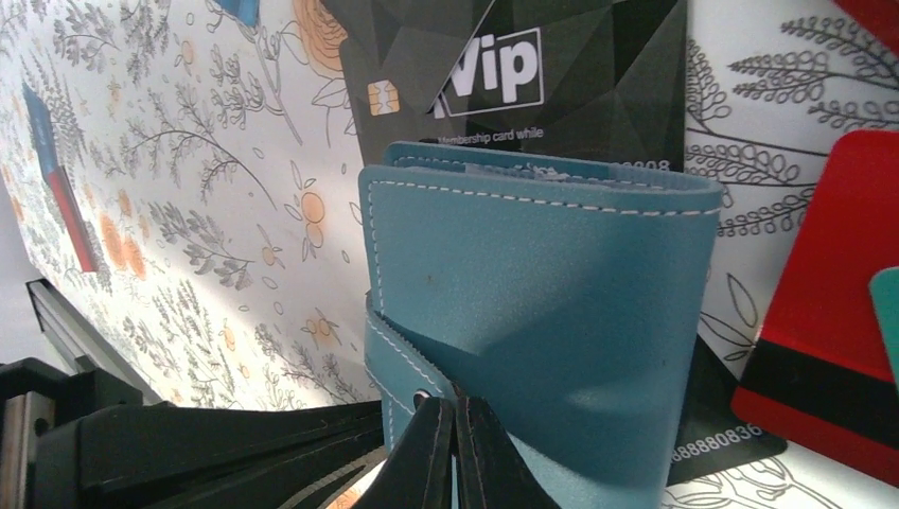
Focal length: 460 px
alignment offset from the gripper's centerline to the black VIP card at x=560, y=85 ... Right 19 mm, then up 64 mm
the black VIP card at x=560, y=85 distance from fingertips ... 72 mm
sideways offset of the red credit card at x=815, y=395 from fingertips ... Right 60 mm
